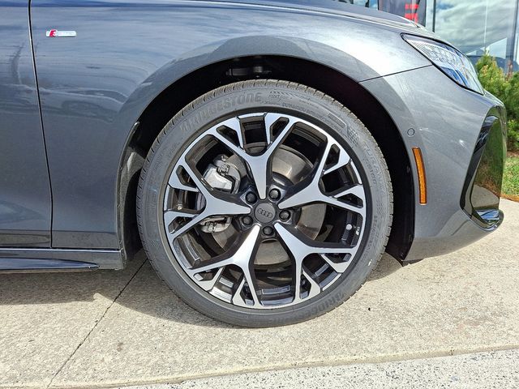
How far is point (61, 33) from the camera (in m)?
0.915
